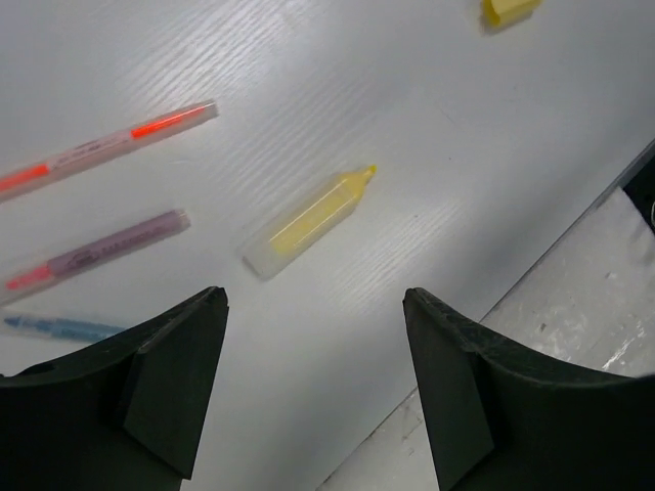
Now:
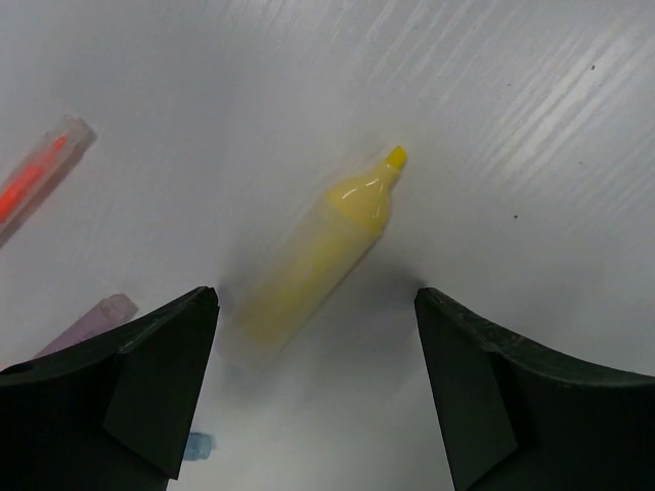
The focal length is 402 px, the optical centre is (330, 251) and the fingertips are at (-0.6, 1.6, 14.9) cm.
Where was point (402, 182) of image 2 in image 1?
[371, 183]
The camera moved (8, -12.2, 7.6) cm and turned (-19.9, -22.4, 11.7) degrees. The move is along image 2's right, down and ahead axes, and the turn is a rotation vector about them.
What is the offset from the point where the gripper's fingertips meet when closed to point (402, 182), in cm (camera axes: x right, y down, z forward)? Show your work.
Same point in image 1: (371, 183)
Lens distortion: small
With the camera's turn undone = (371, 183) rotated by (19.9, 22.4, -11.7) degrees = (529, -27)
Disparity in y = -27 − 182 = -209 px
Pixels from centre = -27 − 251 = -278 px
Depth = (focal length × move down − pixels from centre × move ahead) / disparity = (402 × (-12.2) − (-278) × 7.6) / (-209) = (-4904.4 − (-2112.8)) / (-209) = -2791.6 / (-209) = 13.4 cm
Right of the camera = (x − centre x) × depth / focal length = (402 − 330) × 13.4 / 402 = 2.4 cm
Down from the camera = (y − centre y) × depth / focal length = (182 − 251) × 13.4 / 402 = -2.3 cm
From the fingertips = (right, down, depth) − fingertips = (2.4, -2.3, 13.4) − (-0.6, 1.6, 14.9) = (3.0, -3.9, -1.5) cm
Between the fingers? no
